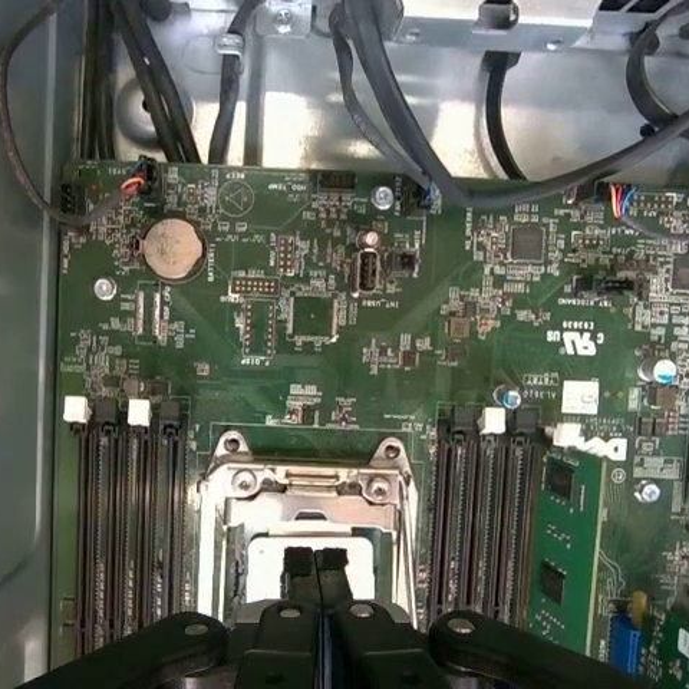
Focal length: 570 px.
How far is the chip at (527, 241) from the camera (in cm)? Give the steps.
Physical size ≈ 1.2 cm
Edges: (527, 226), (527, 261)
Apparent size = 261 - 226 = 35 px
Depth = focal length * physical size / apparent size = 570 * 1.2 / 35 = 19.5 cm
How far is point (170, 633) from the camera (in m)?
0.10
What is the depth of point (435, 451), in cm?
20.0
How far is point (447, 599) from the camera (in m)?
0.20
